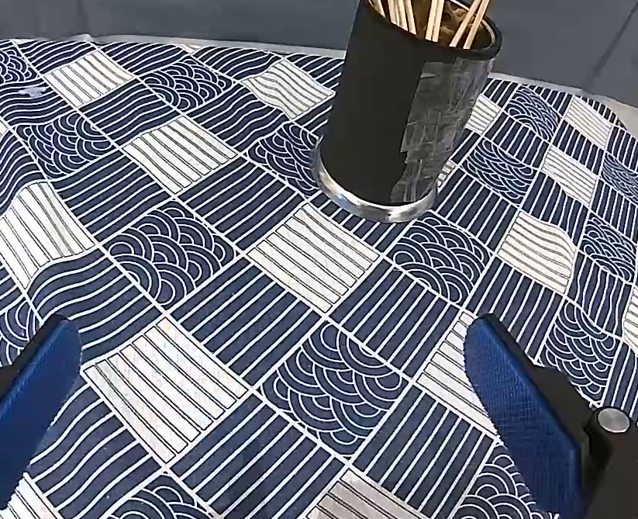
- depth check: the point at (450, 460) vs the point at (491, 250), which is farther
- The point at (491, 250).
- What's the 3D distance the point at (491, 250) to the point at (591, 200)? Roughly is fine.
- ~0.18 m.
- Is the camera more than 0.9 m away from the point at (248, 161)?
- No.
